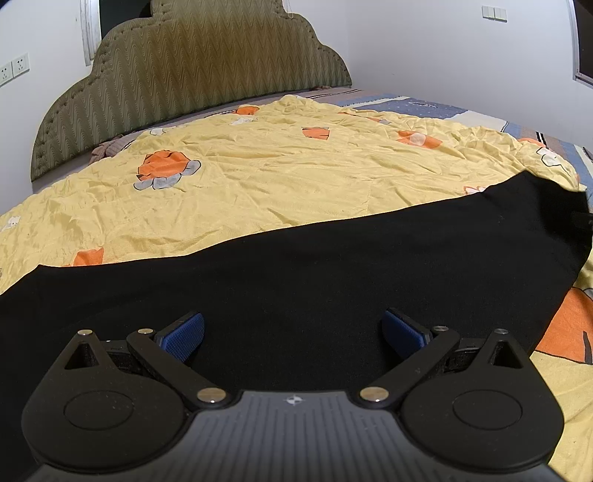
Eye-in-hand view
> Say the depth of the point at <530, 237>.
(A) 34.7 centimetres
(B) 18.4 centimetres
B
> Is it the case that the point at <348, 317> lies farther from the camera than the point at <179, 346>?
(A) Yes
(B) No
A
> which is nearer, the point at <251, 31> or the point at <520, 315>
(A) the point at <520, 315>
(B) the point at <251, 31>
A
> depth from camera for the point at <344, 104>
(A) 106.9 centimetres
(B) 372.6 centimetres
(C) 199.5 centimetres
A
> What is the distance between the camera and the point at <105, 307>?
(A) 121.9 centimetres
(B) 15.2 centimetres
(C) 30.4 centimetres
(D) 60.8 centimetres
B
